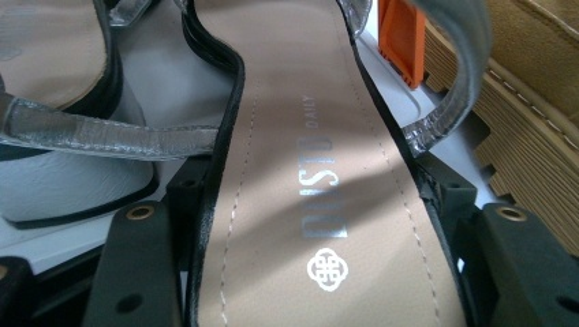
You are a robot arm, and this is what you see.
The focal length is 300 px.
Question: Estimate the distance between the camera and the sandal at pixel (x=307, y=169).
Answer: About 7.5cm.

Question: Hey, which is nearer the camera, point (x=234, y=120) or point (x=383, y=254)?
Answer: Point (x=383, y=254).

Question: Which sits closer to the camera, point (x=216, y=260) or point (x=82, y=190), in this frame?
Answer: Point (x=216, y=260).

